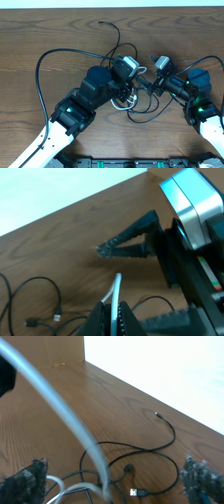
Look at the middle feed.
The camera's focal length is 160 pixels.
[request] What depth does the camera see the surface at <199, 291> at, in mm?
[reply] 121 mm
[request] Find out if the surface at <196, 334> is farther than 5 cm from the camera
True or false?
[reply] true
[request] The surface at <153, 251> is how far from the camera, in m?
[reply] 0.205 m
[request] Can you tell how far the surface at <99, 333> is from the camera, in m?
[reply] 0.066 m
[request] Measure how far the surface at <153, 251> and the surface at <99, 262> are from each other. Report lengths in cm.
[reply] 28.1 cm
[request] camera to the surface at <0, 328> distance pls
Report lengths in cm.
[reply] 33.7 cm
